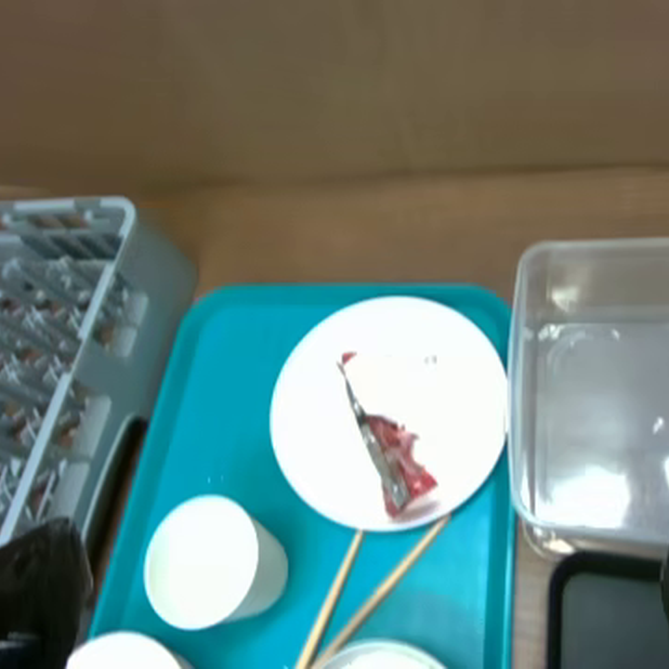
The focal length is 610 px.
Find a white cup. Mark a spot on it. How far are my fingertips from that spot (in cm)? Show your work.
Where the fingertips would meet: at (371, 553), depth: about 9.5 cm
White cup: at (214, 573), depth: about 37.1 cm
Ahead = object depth - fingertip depth = 37.1 - 9.5 = 27.6 cm
Right of the fingertips: about -9.7 cm
Down from the fingertips: about 11.4 cm
Straight-line distance = sqrt(ahead^2 + right^2 + down^2) = sqrt(27.6^2 + (-9.7)^2 + 11.4^2) = 31.4 cm
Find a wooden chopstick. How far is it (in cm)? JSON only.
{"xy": [354, 547], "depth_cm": 43.7}
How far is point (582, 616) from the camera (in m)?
0.386
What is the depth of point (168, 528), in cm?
39.0
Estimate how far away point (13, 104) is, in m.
0.584
